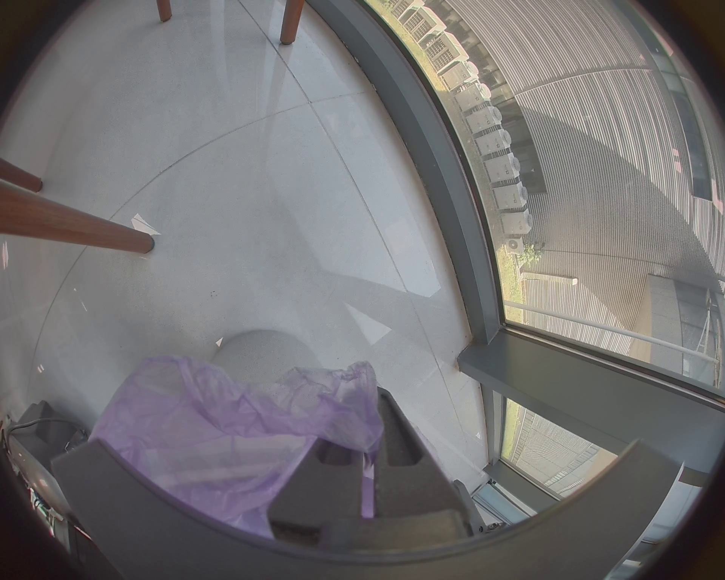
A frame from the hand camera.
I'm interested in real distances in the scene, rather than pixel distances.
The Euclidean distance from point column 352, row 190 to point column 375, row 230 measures 3 in.
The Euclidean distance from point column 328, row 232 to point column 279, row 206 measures 3 in.
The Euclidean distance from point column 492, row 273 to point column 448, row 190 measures 9 in.
